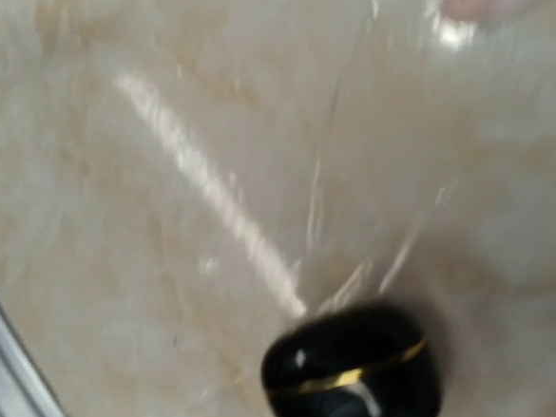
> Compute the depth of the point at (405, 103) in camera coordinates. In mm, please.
Roughly 143 millimeters.
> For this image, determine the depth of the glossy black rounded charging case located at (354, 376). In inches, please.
5.2 inches.
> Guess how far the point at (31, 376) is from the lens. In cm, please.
20.5 centimeters.
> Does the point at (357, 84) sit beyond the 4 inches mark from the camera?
yes
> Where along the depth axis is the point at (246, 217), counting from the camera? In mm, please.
I'd say 163 millimeters.
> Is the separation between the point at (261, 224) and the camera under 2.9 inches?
no
